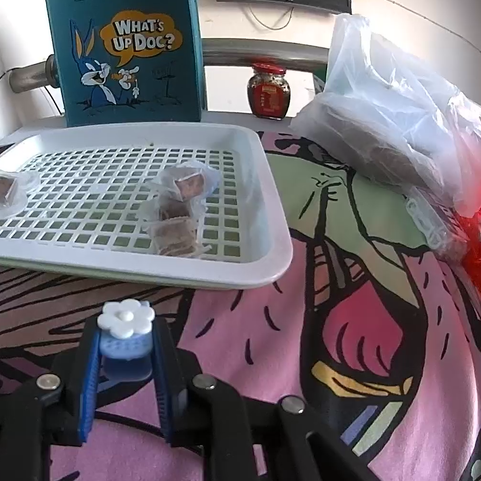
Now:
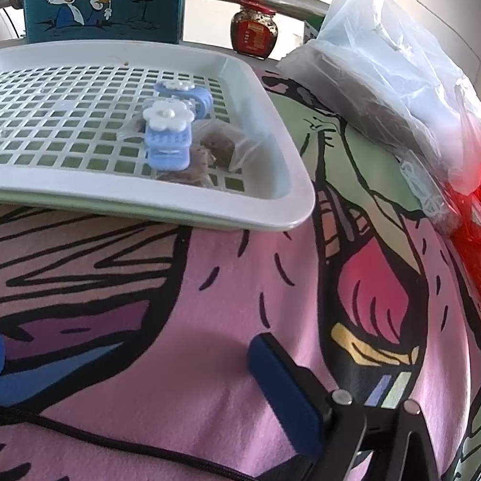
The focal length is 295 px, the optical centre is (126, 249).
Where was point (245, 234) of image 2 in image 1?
[239, 292]
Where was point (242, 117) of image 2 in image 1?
[247, 188]
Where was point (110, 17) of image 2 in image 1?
[138, 95]
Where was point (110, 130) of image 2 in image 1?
[134, 210]
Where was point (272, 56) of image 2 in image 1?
[289, 115]
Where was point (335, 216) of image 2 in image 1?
[329, 267]
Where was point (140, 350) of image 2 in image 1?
[145, 381]
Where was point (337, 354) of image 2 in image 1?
[317, 388]
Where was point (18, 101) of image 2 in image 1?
[60, 184]
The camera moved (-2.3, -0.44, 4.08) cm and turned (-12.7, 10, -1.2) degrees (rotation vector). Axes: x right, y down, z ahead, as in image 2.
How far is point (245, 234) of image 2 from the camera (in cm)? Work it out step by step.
Match in image 1: (239, 292)
Lens distortion: too large to triangulate
Depth ≈ 14.6 cm
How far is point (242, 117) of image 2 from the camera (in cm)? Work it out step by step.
Match in image 1: (247, 188)
Lens distortion: too large to triangulate
Depth ≈ 19.7 cm
